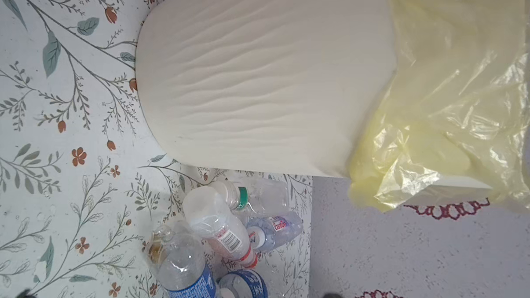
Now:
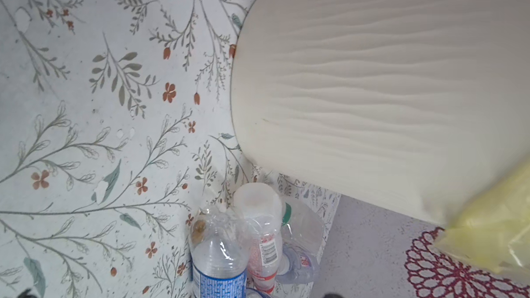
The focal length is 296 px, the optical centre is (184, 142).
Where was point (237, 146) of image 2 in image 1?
[172, 160]
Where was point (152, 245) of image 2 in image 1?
[114, 285]
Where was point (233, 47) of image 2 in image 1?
[133, 81]
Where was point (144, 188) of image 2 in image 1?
[86, 246]
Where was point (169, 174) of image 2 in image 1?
[108, 221]
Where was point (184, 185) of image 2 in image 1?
[128, 222]
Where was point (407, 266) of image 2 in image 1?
hidden
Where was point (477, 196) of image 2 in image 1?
[349, 159]
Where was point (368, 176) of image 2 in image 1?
[274, 161]
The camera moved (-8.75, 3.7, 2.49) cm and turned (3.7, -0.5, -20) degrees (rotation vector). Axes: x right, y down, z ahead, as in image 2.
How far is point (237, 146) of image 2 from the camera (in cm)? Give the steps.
In image 1: (172, 160)
Lens distortion: small
Without the rotation = (172, 160) rotated by (-3.7, 0.5, 20) degrees = (166, 174)
Disparity in x = 166 − 237 = -71 px
Pixels from centre = 166 − 184 = -18 px
Depth = (focal length × move right − pixels from centre × move ahead) / disparity = (296 × (-8.75) − (-18) × 2.49) / (-71) = (-2590 − (-44.82)) / (-71) = -2545.18 / (-71) = 35.8 cm
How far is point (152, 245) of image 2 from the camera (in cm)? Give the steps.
In image 1: (114, 285)
Lens distortion: small, but non-square pixels can throw off triangulation
Depth ≈ 27.4 cm
